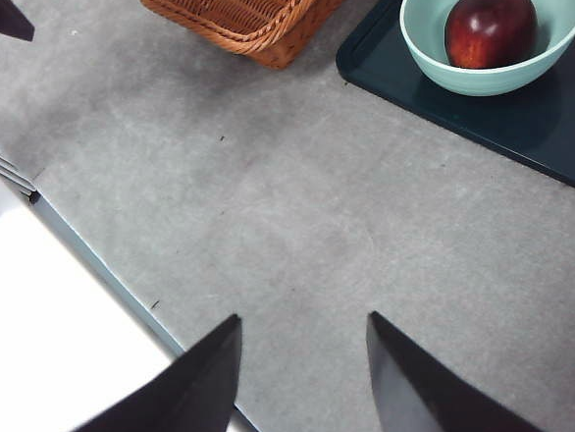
The teal ceramic bowl seen at (561,7) closer than 50 cm to the fingertips? yes
The dark tray seen at (548,125) closer than 40 cm to the fingertips? yes
